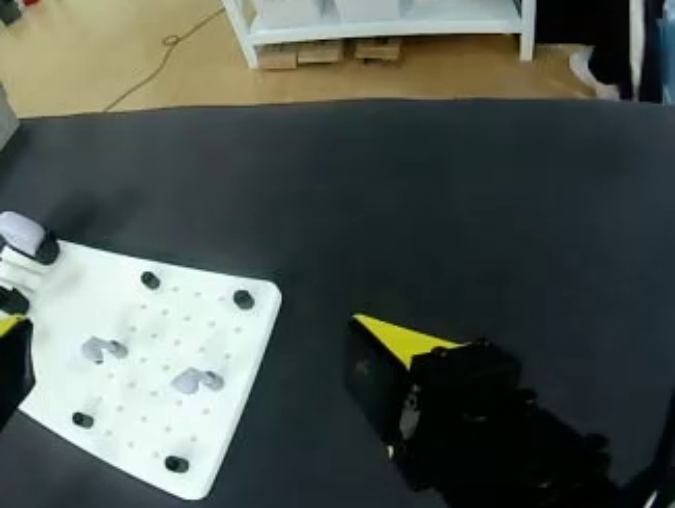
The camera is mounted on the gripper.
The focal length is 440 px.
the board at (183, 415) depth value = 261 mm
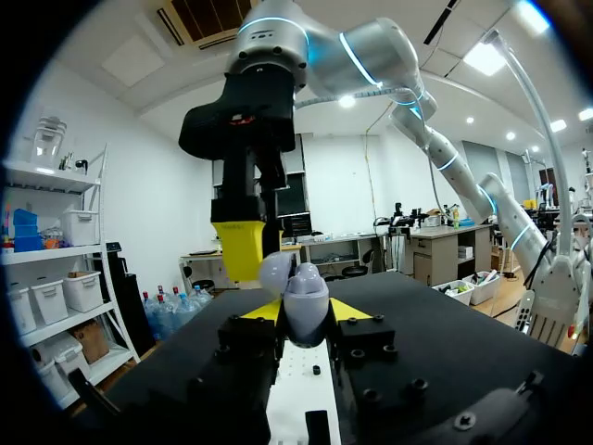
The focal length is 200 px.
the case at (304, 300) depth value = 86 mm
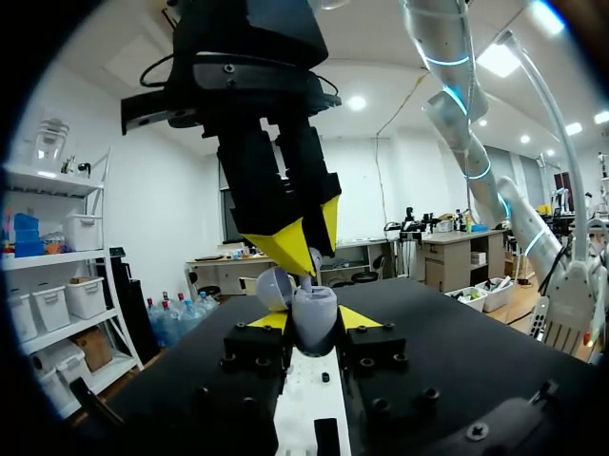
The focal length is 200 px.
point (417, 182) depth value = 2736 mm
